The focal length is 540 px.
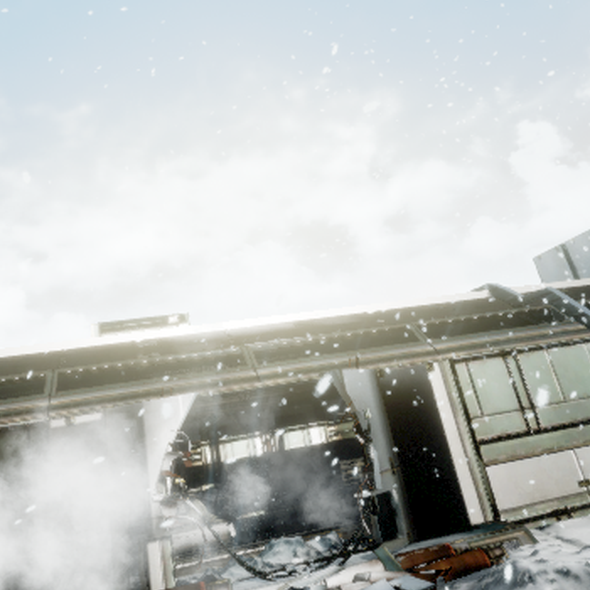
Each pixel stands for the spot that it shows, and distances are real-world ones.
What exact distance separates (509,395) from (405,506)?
292 cm

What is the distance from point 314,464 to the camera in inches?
704

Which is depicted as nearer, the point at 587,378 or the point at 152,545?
the point at 152,545

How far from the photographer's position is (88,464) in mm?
8598

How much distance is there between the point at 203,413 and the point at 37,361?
6320 millimetres

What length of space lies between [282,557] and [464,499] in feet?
10.7

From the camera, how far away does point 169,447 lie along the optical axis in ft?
29.9

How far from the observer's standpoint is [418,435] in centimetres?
1022

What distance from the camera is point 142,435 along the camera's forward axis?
8.42 meters

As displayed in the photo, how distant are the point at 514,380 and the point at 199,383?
5860 mm

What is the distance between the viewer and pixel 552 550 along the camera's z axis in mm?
8709

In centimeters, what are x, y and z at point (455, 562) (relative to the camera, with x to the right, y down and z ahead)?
(205, 348, 803)

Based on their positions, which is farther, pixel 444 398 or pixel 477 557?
pixel 444 398

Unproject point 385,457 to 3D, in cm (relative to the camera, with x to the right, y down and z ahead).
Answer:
(139, 260, 954)

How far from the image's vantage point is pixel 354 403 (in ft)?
30.2

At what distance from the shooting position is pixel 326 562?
29.6ft

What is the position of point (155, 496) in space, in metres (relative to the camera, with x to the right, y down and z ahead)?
(-2.09, 2.88, 8.14)

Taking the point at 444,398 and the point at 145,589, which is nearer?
the point at 145,589

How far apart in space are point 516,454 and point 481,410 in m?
0.90

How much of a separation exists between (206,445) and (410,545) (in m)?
9.02

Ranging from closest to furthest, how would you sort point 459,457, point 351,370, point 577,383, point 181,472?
point 351,370 → point 459,457 → point 577,383 → point 181,472

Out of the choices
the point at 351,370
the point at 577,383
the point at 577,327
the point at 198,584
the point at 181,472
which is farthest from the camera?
the point at 181,472

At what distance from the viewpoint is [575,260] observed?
2157 centimetres
